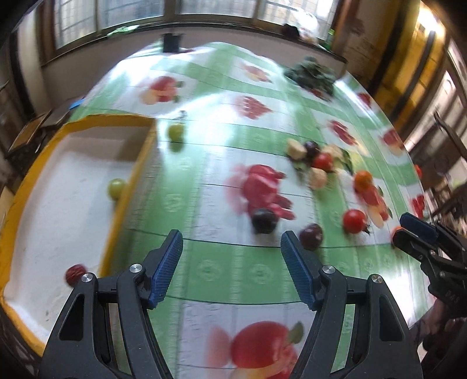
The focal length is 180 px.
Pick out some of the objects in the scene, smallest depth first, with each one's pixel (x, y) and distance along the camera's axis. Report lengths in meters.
- dark purple round fruit: [311, 238], 0.163 m
- dark purple round fruit: [264, 221], 0.170 m
- red cherry tomato: [355, 221], 0.180 m
- beige garlic clove: [317, 177], 0.213 m
- red cherry tomato: [324, 161], 0.229 m
- beige garlic clove: [295, 150], 0.240 m
- dark purple round fruit: [313, 149], 0.246 m
- beige garlic clove: [336, 153], 0.264 m

